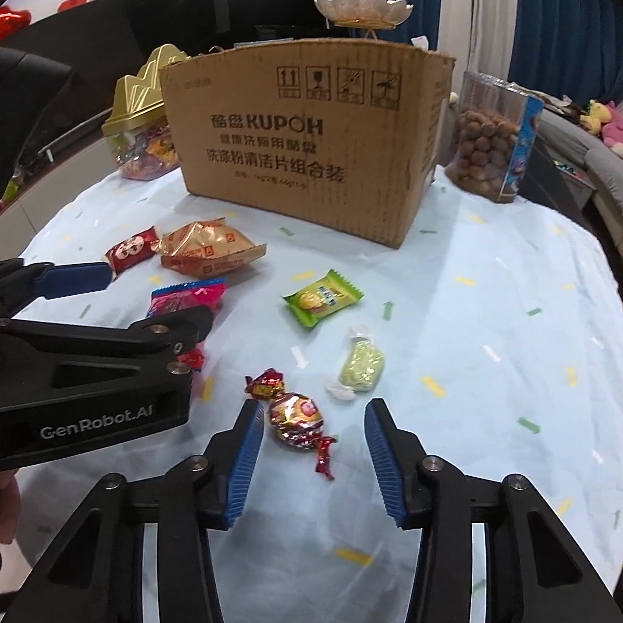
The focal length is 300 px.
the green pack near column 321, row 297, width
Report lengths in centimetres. 2.2 cm
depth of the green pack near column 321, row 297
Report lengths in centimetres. 17.2 cm
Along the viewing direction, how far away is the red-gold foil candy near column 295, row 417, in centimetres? 12.9 cm
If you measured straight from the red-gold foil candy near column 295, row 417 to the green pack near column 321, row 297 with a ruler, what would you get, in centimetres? 7.2 cm
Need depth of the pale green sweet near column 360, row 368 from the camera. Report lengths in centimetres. 15.0 cm
